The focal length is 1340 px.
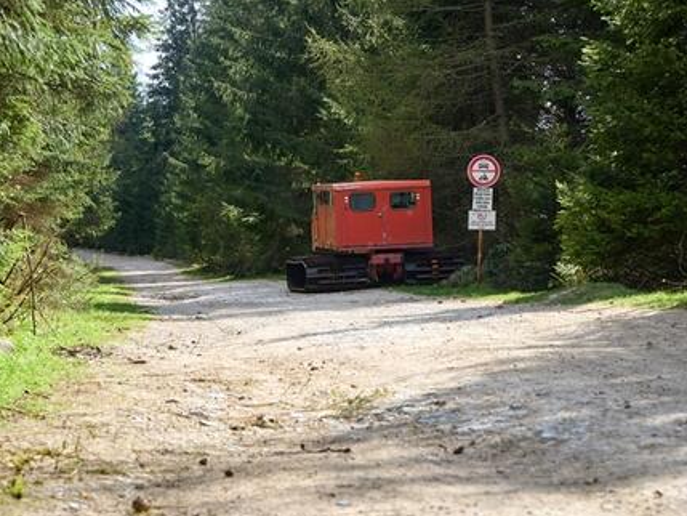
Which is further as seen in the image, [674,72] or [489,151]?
[489,151]

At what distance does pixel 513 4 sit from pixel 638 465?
1833 centimetres

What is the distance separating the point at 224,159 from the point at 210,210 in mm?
1495

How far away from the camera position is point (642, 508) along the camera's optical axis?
203 inches

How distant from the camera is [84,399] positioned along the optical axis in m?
8.90

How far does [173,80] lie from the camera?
45306 millimetres

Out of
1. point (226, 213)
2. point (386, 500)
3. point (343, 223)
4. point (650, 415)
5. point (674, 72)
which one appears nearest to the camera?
point (386, 500)

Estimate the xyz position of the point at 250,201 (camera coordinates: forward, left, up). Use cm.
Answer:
(3122, 214, 130)

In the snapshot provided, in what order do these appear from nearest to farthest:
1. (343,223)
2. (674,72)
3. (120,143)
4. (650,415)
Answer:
(650,415)
(674,72)
(343,223)
(120,143)

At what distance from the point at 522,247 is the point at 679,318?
806 centimetres

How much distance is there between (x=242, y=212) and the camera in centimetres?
3118

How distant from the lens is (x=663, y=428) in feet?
22.6

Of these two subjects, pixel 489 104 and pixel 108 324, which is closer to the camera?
pixel 108 324

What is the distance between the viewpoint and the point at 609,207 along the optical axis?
15.9 meters

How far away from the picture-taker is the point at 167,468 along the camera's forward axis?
6568 millimetres

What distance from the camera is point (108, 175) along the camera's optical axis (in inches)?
1059

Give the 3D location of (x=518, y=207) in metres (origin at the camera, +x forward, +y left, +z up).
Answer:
(22.54, -2.91, 0.84)

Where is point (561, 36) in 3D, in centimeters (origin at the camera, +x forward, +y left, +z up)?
(2179, -347, 352)

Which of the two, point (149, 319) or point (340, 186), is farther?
point (340, 186)

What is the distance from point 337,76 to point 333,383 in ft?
54.0

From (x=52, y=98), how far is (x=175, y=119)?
3103 cm

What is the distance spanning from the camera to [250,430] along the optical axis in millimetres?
7833

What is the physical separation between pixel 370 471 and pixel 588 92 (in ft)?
48.7
